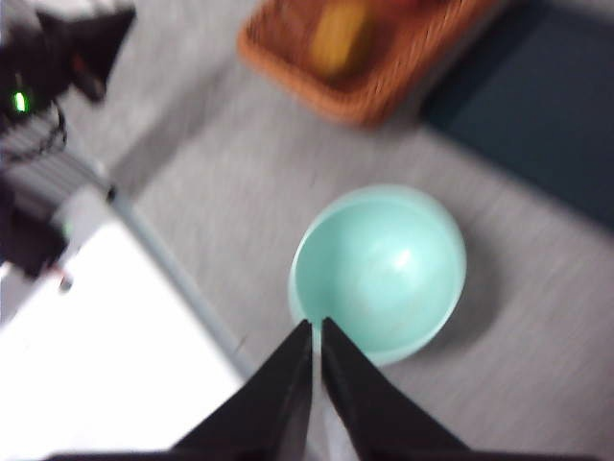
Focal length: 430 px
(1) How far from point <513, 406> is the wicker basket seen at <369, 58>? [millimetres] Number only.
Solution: 333
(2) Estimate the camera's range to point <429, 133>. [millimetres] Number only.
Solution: 390
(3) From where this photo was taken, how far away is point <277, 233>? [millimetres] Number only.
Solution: 401
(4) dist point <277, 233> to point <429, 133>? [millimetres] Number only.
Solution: 165
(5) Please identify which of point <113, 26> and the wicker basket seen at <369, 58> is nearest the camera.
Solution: point <113, 26>
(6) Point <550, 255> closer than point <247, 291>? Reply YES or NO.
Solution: YES.
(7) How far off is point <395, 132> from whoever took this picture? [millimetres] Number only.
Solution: 403
